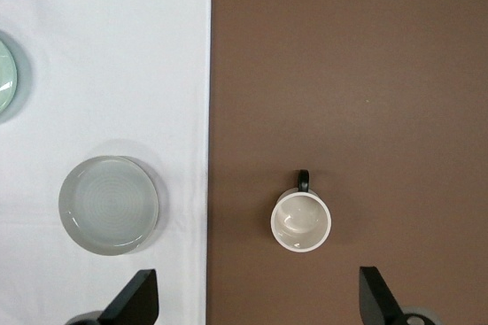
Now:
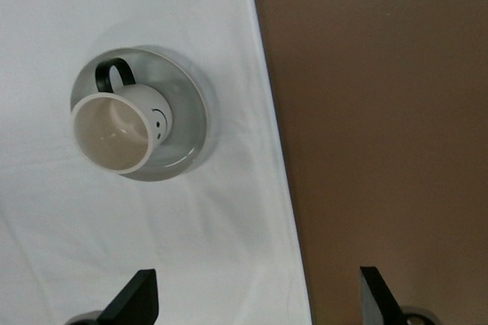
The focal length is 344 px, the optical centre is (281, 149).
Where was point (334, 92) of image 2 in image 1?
[251, 214]
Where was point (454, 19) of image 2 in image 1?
[335, 181]
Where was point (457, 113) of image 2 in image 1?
[335, 246]
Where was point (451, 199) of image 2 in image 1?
[328, 314]
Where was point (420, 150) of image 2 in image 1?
[307, 269]
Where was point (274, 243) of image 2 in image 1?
out of view
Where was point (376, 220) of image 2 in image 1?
[270, 321]
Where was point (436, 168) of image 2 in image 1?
[318, 286]
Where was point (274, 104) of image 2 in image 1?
[208, 215]
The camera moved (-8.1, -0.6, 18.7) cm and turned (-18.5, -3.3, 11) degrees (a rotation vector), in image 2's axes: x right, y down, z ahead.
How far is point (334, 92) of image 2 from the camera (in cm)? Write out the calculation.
Match in image 1: (251, 214)
Lens distortion: small
Without the rotation = (251, 214) rotated by (18.5, 3.3, -11) degrees = (273, 105)
Disparity in x = 273 - 334 = -61 px
Pixels from centre = 273 - 281 = -8 px
Depth = (focal length * move right - pixels from centre * move ahead) / disparity = (344 * (-8.1) - (-8) * 18.7) / (-61) = (-2786.4 - (-149.6)) / (-61) = -2636.8 / (-61) = 43.2 cm
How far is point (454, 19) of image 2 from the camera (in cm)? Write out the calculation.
Match in image 1: (335, 181)
Lens distortion: small
Without the rotation = (335, 181) rotated by (18.5, 3.3, -11) degrees = (352, 55)
Disparity in x = 352 - 454 = -102 px
Pixels from centre = 352 - 281 = 71 px
Depth = (focal length * move right - pixels from centre * move ahead) / disparity = (344 * (-8.1) - 71 * 18.7) / (-102) = (-2786.4 - 1327.7) / (-102) = -4114.1 / (-102) = 40.3 cm
